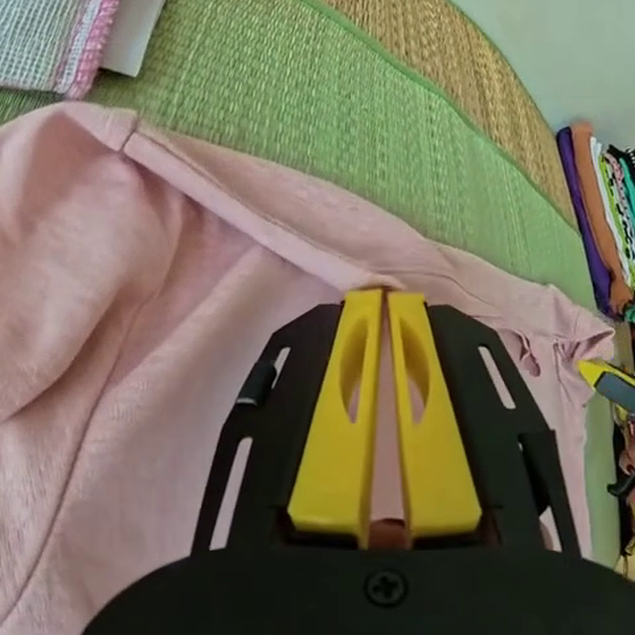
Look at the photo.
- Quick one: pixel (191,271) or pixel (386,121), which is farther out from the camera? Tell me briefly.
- Pixel (386,121) is the farther one.
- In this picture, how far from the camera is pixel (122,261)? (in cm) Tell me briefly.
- Pixel (122,261) sits about 12.9 cm away.
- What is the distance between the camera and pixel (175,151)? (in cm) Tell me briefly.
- It's about 14.7 cm away.
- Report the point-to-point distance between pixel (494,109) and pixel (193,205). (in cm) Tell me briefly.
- Somewhere around 52.4 cm.
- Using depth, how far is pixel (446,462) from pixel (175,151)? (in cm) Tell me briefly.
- I get 15.4 cm.
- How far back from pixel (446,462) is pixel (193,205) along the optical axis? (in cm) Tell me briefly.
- About 9.3 cm.
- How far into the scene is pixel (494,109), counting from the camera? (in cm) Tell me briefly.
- Looks like 47.3 cm.
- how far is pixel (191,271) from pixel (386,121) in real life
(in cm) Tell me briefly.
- ~22.2 cm
